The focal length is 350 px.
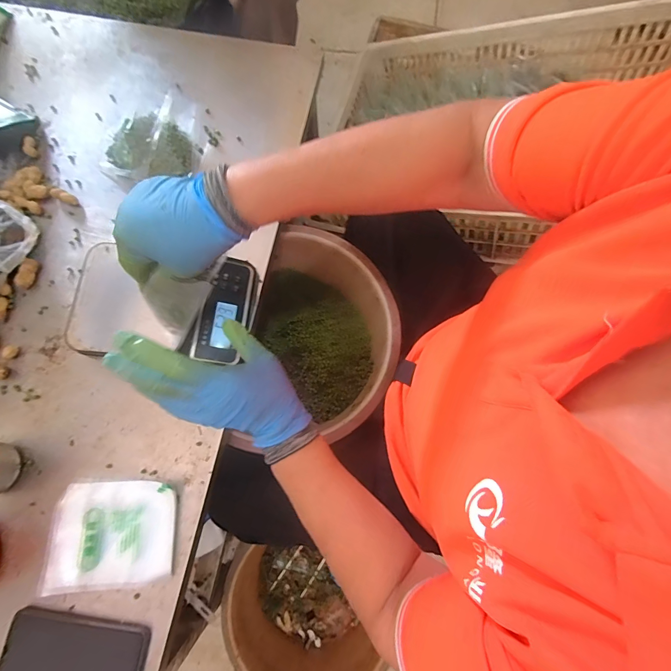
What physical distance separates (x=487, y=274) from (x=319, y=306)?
1.053 feet

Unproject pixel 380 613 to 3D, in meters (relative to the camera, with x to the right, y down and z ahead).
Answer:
(0.038, 0.234, 0.297)

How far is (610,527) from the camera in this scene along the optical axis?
138mm

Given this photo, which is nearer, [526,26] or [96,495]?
[96,495]

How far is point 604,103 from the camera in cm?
21.5

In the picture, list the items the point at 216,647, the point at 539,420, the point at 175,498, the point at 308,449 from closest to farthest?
the point at 539,420 → the point at 308,449 → the point at 175,498 → the point at 216,647

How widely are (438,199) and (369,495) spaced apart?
29.7 cm

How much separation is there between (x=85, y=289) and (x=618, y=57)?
1.039 metres

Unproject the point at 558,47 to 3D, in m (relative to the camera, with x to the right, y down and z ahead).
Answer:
(0.450, -0.581, 0.710)

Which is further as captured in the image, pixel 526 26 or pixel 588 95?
pixel 526 26

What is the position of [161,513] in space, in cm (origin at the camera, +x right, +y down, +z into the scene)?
(-20.8, 21.3, 42.1)

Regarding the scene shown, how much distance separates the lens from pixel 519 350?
0.243 metres

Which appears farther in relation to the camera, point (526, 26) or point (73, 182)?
point (526, 26)

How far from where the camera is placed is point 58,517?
0.430 m

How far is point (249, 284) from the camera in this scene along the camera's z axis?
1.598ft

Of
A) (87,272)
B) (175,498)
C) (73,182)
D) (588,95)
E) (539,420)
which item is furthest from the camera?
(73,182)

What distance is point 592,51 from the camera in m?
0.695

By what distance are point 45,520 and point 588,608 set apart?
21.96 inches

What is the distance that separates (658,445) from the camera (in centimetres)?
15.0

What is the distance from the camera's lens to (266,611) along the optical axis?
2.551ft

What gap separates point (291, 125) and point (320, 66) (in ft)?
0.388

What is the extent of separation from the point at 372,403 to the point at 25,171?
0.651m

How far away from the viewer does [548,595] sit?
6.48 inches
